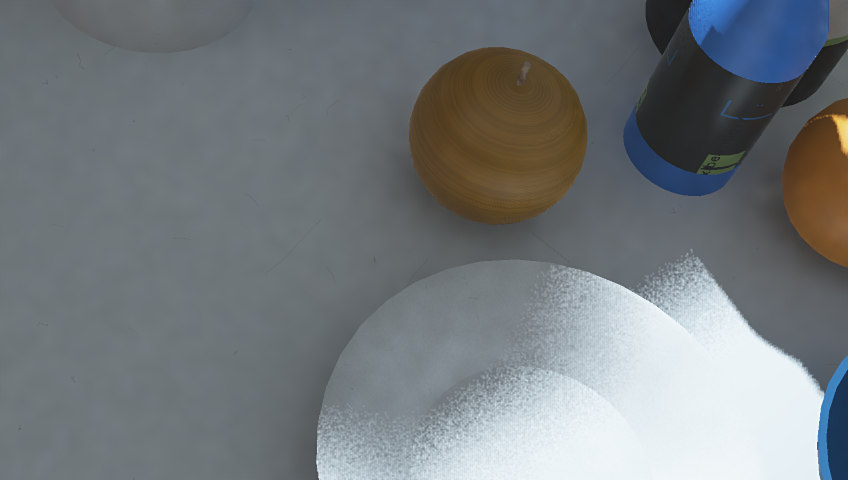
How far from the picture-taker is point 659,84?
470mm

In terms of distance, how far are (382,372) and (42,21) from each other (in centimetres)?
19.9

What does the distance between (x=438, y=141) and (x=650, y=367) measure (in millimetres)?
109

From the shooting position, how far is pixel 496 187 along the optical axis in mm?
426

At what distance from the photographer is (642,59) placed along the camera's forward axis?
1.745 feet

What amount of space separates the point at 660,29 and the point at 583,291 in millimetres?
153

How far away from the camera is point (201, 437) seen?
0.40 meters

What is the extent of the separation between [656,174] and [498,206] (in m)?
0.09

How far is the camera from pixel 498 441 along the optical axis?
0.41 metres

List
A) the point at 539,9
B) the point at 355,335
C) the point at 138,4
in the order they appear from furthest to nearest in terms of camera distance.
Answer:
1. the point at 539,9
2. the point at 138,4
3. the point at 355,335

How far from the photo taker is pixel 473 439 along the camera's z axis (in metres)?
0.41

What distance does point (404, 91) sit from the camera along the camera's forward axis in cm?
49.4

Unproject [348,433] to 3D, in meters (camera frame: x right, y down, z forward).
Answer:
(-0.024, 0.062, 0.389)

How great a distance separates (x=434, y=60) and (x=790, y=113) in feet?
0.52

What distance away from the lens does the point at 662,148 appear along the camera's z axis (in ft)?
1.57

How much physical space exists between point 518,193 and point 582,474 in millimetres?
99

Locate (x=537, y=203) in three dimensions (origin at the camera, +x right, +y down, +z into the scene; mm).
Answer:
(40, -13, 436)

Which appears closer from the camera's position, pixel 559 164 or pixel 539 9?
pixel 559 164

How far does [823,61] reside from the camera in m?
0.51

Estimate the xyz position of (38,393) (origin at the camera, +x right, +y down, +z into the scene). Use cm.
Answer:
(-12.4, 4.9, 39.4)

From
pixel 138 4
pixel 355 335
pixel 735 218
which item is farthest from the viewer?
pixel 735 218
